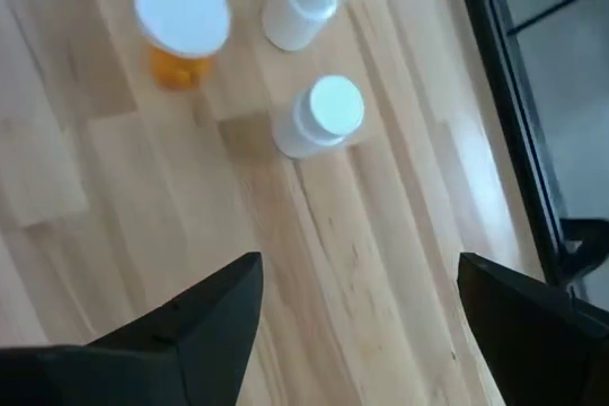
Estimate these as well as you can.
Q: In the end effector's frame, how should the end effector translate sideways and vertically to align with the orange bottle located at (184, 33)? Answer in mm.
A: left by 85, up by 72
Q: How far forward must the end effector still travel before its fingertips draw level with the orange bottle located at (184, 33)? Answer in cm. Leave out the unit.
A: 10.5
